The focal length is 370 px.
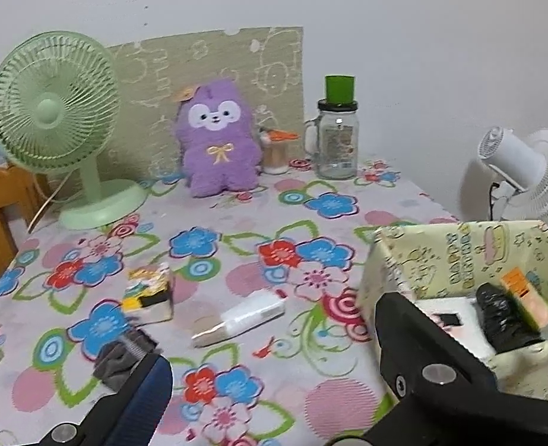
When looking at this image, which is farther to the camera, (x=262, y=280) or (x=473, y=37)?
(x=473, y=37)

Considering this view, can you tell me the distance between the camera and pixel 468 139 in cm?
82.7

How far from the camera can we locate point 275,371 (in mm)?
291

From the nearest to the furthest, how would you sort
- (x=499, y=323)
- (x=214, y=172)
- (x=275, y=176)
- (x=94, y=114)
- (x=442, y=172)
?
(x=499, y=323) → (x=94, y=114) → (x=214, y=172) → (x=275, y=176) → (x=442, y=172)

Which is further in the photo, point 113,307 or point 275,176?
point 275,176

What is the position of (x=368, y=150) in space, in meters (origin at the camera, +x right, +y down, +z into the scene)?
(0.211, -0.166, 0.797)

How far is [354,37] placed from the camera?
2.214ft

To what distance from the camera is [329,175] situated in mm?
656

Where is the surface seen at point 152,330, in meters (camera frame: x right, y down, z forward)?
(-0.124, 0.105, 0.343)

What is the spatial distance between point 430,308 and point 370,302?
5.8 cm

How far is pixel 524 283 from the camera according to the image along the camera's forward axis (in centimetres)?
27.3

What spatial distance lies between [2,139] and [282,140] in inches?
18.78

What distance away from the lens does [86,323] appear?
0.35 metres

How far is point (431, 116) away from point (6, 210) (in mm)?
1003

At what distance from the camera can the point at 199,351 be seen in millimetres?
316

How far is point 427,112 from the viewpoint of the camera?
2.555 ft

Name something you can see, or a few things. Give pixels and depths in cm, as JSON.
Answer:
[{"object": "small yellow-and-black packet", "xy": [151, 295], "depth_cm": 35.6}, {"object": "white tube", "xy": [240, 318], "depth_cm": 33.1}, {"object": "desk", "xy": [237, 437], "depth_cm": 23.7}]

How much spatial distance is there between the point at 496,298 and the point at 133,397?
305 millimetres
